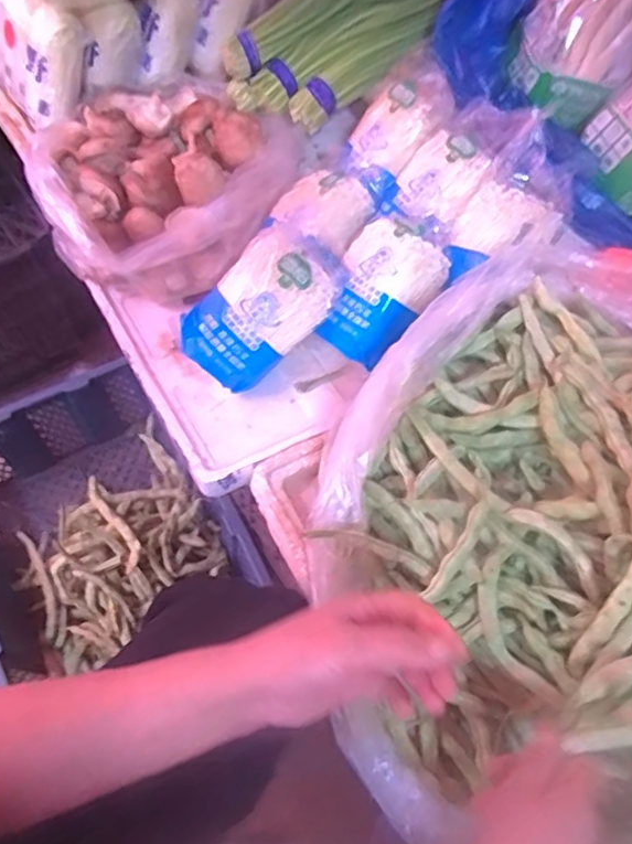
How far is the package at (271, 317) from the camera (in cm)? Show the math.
Opposite edges: (319, 243), (203, 371)
True size ≈ 17.6 cm
Apparent size = sqrt((319 - 203)^2 + (371 - 243)^2) = 173 px
Focal length ≈ 660 px
Depth = focal length * true size / apparent size = 660 * 17.6 / 173 = 67.1 cm
